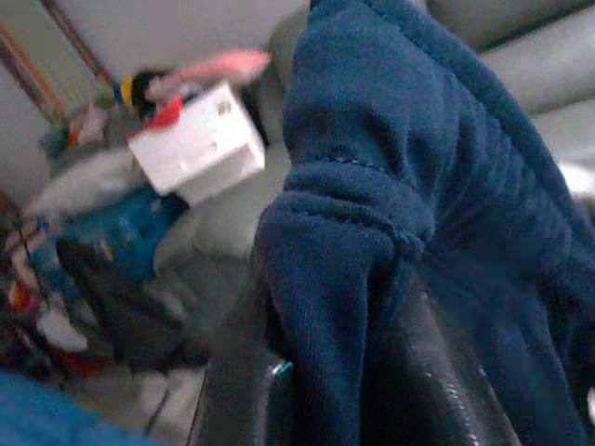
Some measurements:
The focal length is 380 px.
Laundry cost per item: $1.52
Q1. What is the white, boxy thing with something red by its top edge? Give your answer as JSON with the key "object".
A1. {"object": "a white box"}

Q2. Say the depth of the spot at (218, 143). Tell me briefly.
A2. Roughly 1182 mm.

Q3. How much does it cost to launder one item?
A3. It costs $1.52 per item.

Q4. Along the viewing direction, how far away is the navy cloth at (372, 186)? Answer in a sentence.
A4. It's about 66 mm away.

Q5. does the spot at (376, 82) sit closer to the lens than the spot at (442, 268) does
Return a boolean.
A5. True

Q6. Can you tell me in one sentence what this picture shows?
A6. A dark gripper holds up a piece of navy fabric in front of a greyish-green sofa, with a blurry pile of assorted things off to the left.

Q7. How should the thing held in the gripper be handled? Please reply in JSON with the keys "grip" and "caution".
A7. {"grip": "pinch a thick fold firmly between the jaws", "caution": "lift slowly so the loose part doesn't snag or drag"}

